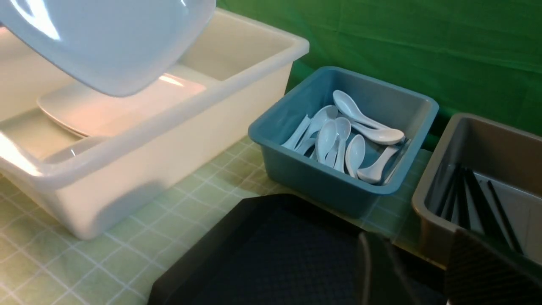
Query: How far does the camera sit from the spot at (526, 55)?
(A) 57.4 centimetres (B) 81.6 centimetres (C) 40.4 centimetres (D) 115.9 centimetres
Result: (A)
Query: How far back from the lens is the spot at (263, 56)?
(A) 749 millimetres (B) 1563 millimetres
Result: (A)
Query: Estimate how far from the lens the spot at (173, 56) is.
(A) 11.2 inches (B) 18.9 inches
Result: (B)
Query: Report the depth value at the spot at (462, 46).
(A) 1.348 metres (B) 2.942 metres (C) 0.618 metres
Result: (C)
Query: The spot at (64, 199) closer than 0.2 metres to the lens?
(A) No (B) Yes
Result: (A)
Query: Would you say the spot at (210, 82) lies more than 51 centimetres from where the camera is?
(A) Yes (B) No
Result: (A)
